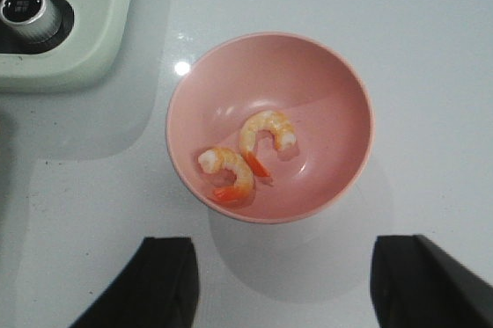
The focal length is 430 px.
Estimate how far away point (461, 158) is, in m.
0.337
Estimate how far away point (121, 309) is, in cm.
8.6
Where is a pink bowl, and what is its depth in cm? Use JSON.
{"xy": [266, 70], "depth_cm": 32.5}
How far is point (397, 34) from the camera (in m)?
0.376
